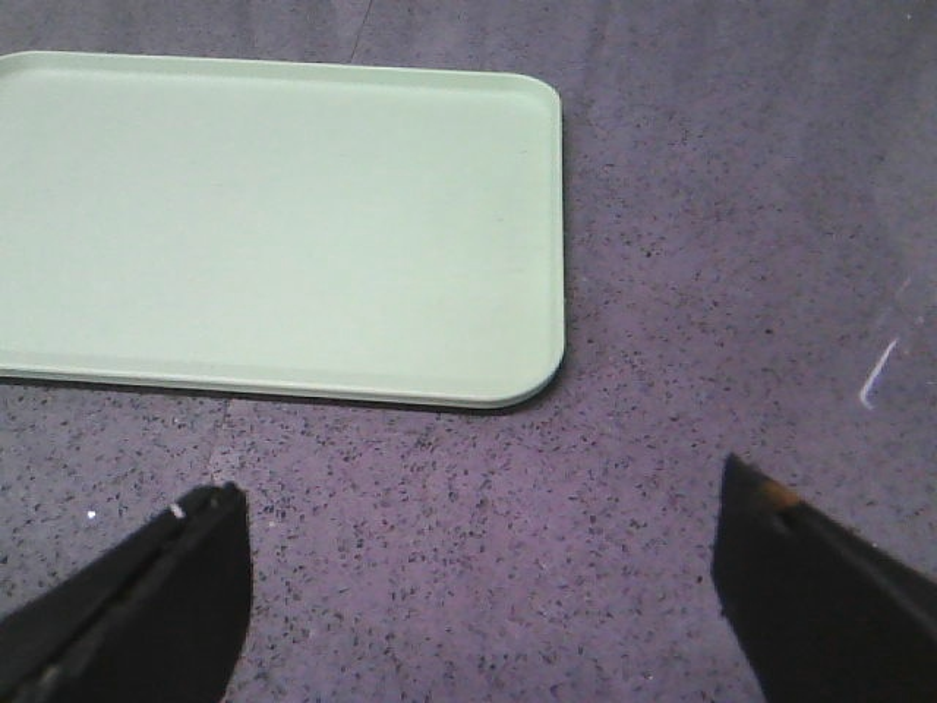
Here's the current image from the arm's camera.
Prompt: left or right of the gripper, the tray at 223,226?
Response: Left

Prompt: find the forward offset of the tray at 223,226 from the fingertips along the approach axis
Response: 0.274 m

